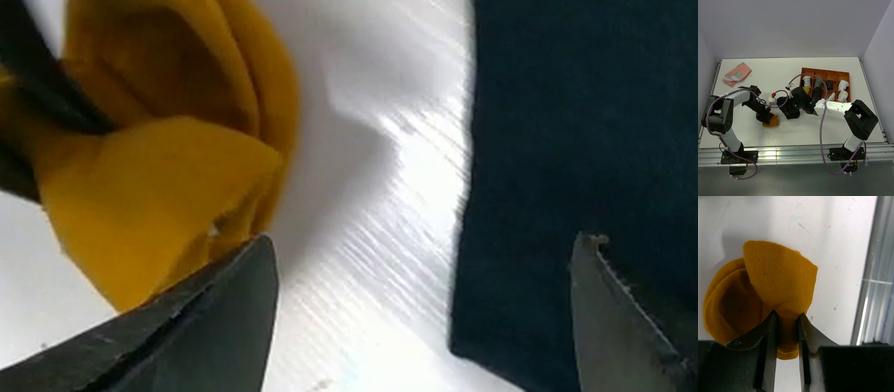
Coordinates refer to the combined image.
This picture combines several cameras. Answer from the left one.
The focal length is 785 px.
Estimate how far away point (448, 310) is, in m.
0.220
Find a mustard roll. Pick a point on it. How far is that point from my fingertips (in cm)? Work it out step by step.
Where the fingertips would meet: at (419, 260), depth ~ 14.9 cm
Mustard roll: at (156, 138), depth ~ 20.1 cm
Forward = object depth - fingertip depth = 20.1 - 14.9 = 5.2 cm
Right of the fingertips ~ -7.0 cm
Down from the fingertips ~ -2.5 cm
Distance = sqrt(forward**2 + right**2 + down**2) = sqrt(5.2**2 + (-7.0)**2 + (-2.5)**2) = 9.1 cm
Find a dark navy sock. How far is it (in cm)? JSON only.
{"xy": [651, 49], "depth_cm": 18.6}
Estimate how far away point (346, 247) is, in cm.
23.1
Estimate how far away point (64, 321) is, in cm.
27.5
